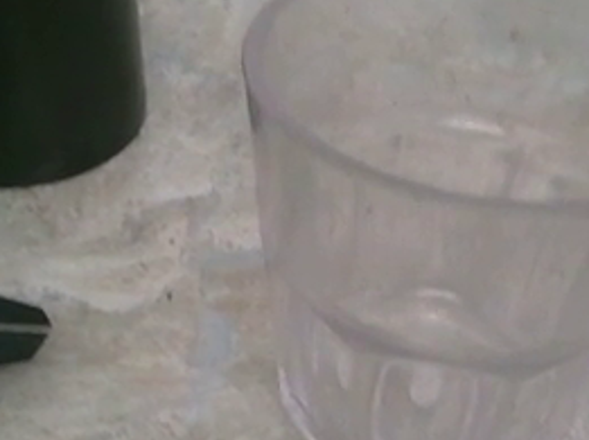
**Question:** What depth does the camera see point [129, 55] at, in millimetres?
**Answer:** 270 mm

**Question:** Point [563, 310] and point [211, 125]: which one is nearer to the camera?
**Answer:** Point [563, 310]

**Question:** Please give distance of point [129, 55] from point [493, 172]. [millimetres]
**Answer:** 119 mm

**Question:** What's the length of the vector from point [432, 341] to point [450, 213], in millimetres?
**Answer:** 30 mm

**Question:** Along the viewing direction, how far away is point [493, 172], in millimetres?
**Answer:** 212 mm

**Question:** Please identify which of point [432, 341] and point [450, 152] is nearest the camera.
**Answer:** Point [432, 341]

